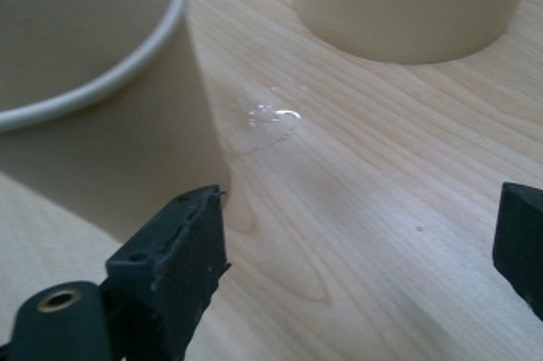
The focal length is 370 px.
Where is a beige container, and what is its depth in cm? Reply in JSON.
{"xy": [394, 19], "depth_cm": 17.3}
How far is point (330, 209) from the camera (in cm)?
14.9
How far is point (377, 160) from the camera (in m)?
0.161
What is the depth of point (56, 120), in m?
0.073
